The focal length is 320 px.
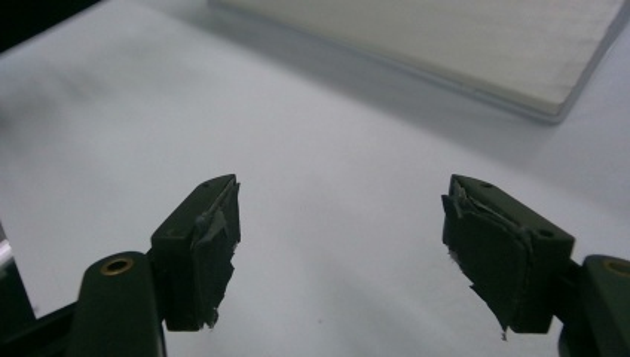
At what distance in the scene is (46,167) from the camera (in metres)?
0.280

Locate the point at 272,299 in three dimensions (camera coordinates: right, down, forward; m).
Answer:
(-0.023, 0.067, 0.178)

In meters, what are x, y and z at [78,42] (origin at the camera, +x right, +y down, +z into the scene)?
(-0.298, -0.171, 0.404)

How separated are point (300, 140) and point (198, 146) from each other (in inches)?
3.34

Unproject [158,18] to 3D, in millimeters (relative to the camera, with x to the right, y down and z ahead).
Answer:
(-196, -200, 402)

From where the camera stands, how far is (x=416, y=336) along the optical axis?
0.502 ft

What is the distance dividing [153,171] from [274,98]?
11.3cm

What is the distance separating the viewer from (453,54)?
24.0cm

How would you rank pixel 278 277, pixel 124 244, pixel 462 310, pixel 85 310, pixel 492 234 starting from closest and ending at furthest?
pixel 85 310, pixel 492 234, pixel 462 310, pixel 278 277, pixel 124 244

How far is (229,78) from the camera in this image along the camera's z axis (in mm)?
304

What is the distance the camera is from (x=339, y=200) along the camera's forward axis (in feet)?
0.672

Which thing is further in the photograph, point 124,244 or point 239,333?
point 124,244

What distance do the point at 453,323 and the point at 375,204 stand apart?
75mm

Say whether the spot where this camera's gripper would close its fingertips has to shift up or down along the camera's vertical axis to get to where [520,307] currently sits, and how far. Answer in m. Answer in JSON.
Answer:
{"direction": "down", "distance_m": 0.022}

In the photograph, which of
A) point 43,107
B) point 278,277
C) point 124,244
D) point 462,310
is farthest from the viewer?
point 43,107

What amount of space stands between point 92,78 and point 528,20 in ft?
1.375

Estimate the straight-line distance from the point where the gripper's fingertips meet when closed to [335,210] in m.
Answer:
0.090

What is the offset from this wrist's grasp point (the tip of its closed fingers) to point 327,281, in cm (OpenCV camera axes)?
(-0.2, 5.0, 6.5)

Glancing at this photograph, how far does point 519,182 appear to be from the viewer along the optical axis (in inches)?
7.39

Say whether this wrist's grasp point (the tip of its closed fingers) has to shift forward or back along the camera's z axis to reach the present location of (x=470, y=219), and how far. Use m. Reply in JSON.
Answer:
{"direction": "back", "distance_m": 0.026}

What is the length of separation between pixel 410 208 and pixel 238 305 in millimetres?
113

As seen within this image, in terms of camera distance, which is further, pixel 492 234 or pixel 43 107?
pixel 43 107

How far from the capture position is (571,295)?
0.065 metres

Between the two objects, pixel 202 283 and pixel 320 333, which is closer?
pixel 202 283

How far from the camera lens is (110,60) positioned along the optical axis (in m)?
0.366

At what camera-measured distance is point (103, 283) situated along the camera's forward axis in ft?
0.199

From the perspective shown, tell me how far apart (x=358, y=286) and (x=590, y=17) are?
25.4cm
